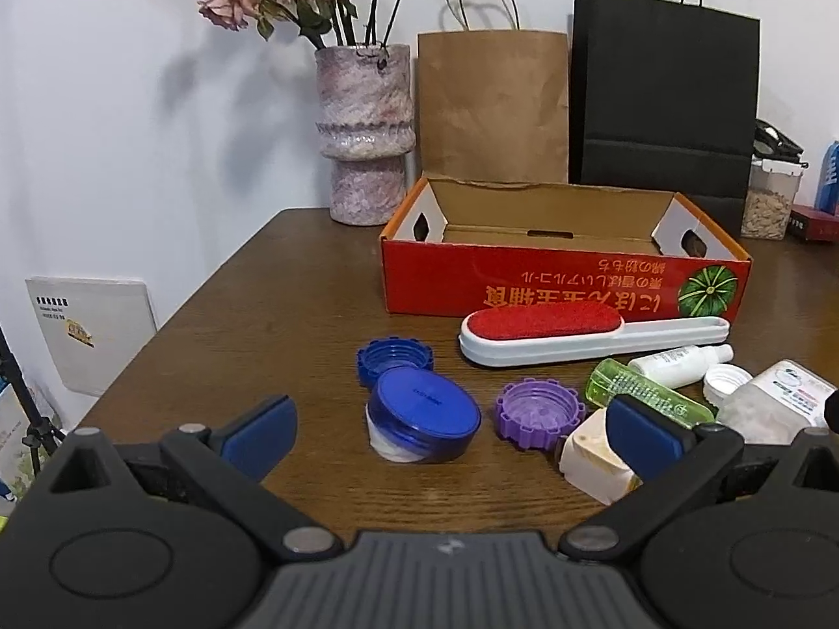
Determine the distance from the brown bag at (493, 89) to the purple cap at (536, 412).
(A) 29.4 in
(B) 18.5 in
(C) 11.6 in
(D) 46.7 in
(B)
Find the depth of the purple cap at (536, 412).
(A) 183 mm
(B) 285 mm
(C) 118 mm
(B)
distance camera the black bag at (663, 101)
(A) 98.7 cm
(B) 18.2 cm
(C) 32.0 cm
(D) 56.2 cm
(D)
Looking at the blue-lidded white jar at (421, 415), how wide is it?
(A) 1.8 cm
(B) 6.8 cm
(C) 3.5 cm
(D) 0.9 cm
(B)
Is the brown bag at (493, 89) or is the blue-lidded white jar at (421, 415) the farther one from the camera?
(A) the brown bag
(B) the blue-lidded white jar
(A)
